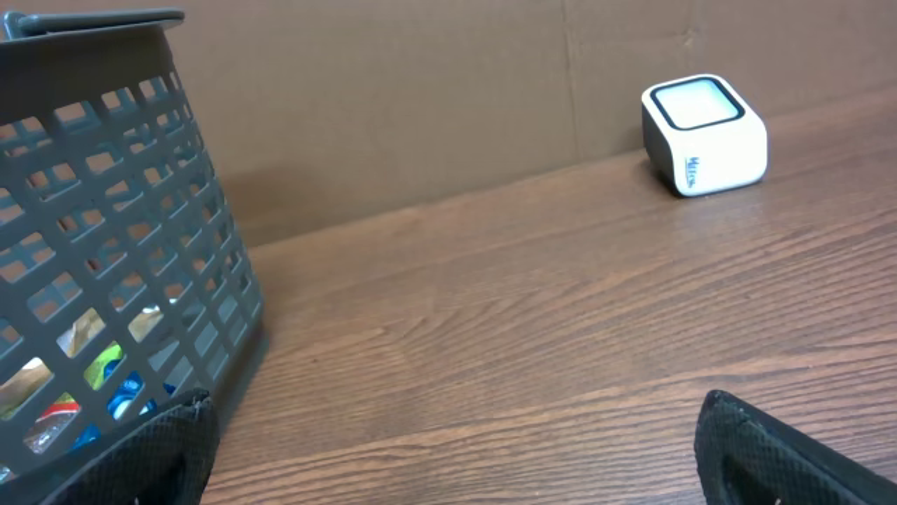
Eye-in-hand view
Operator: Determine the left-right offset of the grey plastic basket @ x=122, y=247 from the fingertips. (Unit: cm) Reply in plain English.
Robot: The horizontal offset in the image from the tool tip to the grey plastic basket @ x=122, y=247 is 19.2 cm left.
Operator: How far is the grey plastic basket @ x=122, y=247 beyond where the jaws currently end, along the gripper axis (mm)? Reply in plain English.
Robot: Looking down the gripper's axis, the fingertips are behind the grey plastic basket @ x=122, y=247 by 168 mm.
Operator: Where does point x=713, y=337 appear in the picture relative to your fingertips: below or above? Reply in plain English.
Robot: In the picture, point x=713, y=337 is above the fingertips.
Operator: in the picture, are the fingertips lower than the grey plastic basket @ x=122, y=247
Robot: Yes.
